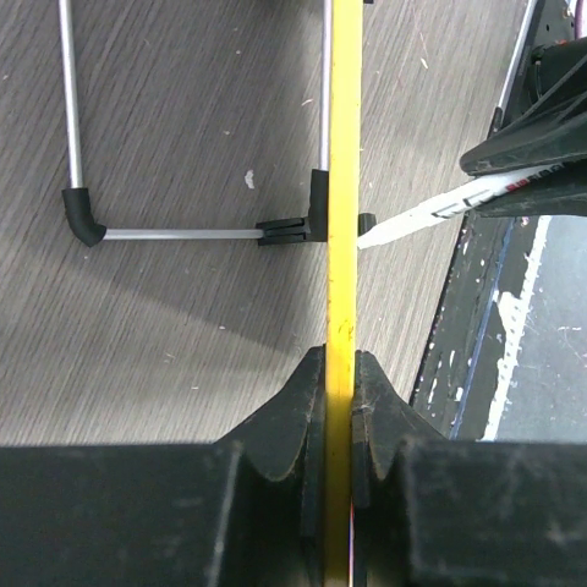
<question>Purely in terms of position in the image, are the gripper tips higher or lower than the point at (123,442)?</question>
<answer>higher</answer>
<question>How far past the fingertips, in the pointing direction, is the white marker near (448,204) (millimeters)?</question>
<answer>approximately 78 mm</answer>
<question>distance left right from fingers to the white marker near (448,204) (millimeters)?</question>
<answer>right 42 mm</answer>
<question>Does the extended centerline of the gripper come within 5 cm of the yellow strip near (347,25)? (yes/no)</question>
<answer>no</answer>
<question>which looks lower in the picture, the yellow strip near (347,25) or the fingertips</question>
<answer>the fingertips</answer>
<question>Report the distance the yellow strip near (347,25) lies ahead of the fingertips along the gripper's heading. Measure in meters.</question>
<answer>approximately 0.025 m</answer>
